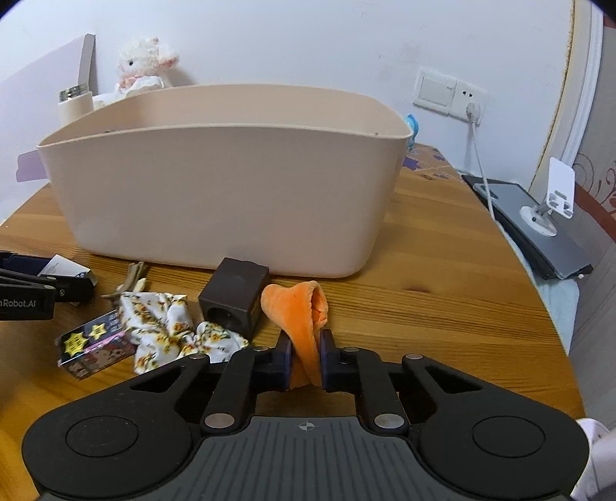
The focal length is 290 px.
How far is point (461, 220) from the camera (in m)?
0.330
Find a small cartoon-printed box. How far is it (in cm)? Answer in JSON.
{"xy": [96, 343], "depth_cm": 13.5}
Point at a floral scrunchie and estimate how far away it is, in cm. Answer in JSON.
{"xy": [173, 328], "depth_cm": 15.3}
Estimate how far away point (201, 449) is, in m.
0.046
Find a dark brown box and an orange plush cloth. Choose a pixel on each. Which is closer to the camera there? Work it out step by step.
Dark brown box: at (233, 297), depth ≈ 16.4 cm
Orange plush cloth: at (298, 312), depth ≈ 13.3 cm
Depths: 13.3 < 16.4
Closer: orange plush cloth
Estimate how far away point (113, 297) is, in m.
0.184
